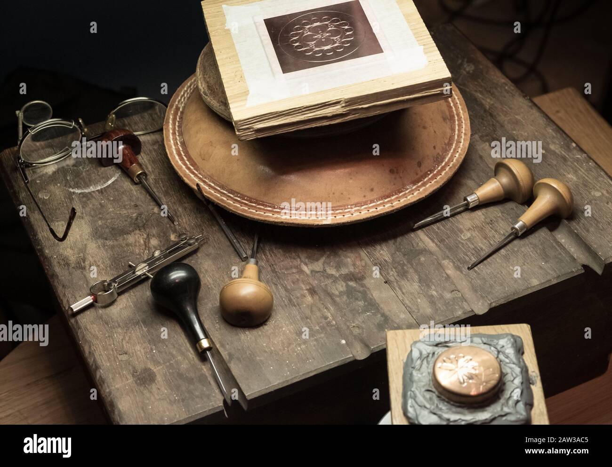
- range to the divider caliper tool at (136, 273): 0.924m
- the wooden plank at (411, 336) measured width: 0.097m
- the engraved copper medallion at (467, 375) aperture needed: 0.042m
- the antique eyeglasses width estimate: 0.128m
- length estimate for the divider caliper tool at (136, 273): 0.113m
